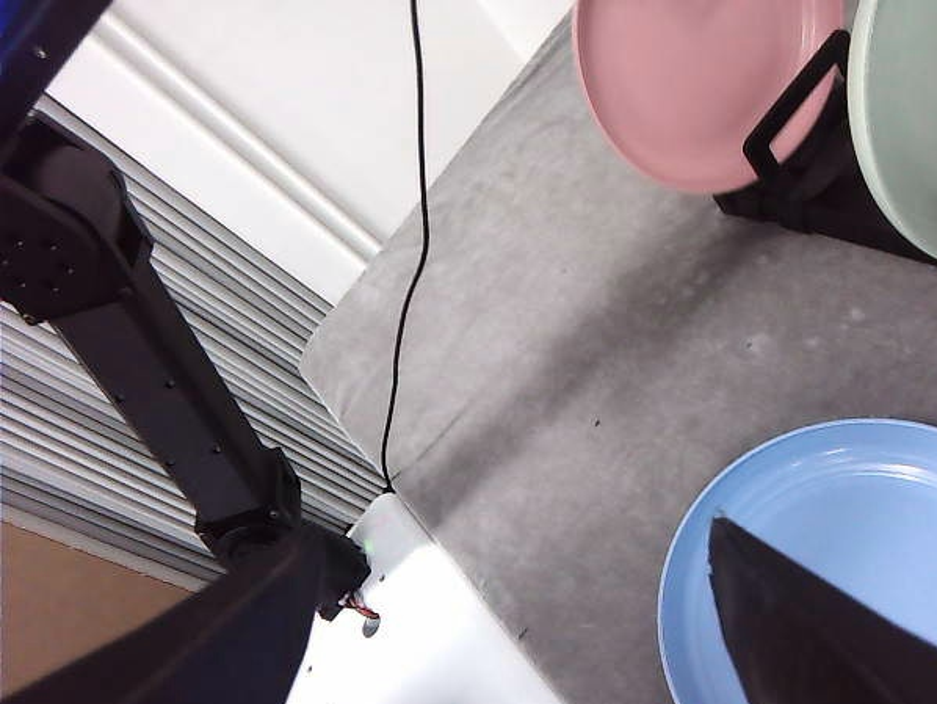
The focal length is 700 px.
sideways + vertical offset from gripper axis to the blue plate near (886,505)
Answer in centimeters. right 19.2; down 12.5
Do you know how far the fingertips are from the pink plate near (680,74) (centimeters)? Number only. 44.1
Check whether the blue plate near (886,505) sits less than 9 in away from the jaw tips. no
